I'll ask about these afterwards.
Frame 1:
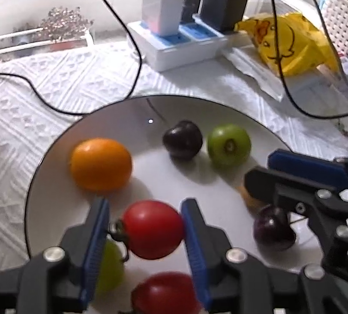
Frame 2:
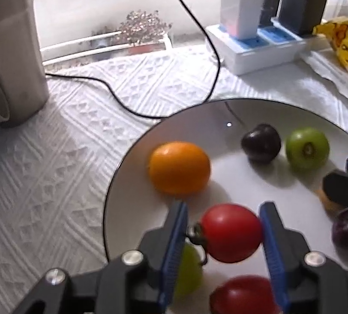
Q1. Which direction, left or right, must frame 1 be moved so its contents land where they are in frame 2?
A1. right

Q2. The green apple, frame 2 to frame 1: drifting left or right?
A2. left

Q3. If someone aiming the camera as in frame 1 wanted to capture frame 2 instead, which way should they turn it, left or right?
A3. left

